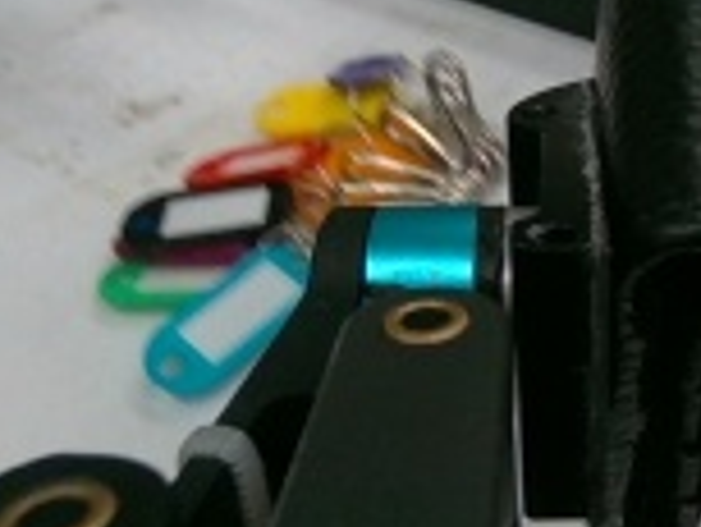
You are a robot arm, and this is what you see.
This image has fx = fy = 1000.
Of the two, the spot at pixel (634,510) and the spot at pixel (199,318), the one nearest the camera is the spot at pixel (634,510).
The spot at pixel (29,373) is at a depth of 27.3 cm.
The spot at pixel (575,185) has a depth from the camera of 9.1 cm.
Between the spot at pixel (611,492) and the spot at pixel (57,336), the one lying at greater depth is the spot at pixel (57,336).
